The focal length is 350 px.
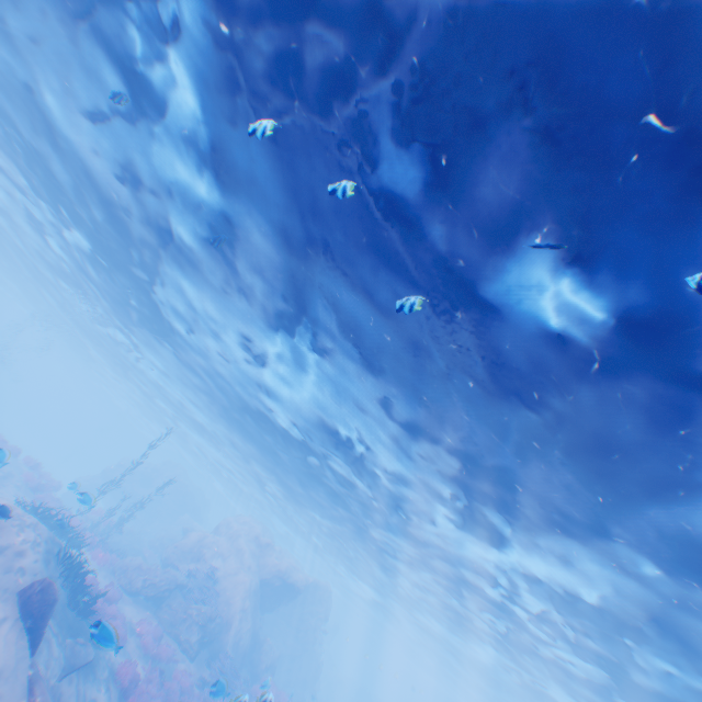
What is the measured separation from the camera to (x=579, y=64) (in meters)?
4.59

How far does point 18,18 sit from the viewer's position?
10375 millimetres

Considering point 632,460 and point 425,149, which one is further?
point 632,460

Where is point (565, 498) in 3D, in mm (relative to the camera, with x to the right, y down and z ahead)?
(6334, 4357, 10367)

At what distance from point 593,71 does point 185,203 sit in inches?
441

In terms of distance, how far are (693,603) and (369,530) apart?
17512 millimetres

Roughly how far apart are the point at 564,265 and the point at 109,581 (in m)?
25.3

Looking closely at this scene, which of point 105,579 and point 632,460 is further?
point 105,579

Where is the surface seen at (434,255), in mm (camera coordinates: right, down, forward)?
(1817, -2079, 7602)

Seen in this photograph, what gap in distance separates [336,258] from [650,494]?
9691 mm

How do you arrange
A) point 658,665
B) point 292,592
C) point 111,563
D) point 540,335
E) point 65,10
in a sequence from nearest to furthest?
point 540,335 → point 65,10 → point 658,665 → point 111,563 → point 292,592

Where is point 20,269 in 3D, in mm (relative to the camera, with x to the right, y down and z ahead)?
(-32977, -8148, 35000)

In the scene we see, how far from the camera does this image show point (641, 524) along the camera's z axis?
9.31 meters

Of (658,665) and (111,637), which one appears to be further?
(658,665)

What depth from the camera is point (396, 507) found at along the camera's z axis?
18.6 meters

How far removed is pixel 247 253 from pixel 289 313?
7.79 feet

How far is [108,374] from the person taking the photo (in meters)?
47.9

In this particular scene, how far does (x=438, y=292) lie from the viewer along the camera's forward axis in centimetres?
818

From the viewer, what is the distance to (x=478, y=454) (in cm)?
1140

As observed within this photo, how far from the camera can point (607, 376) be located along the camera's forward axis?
7.16 m

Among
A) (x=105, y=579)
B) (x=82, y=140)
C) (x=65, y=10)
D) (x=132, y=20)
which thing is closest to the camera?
(x=132, y=20)

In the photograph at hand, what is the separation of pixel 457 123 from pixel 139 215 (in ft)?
43.0

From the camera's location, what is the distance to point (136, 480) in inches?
1588
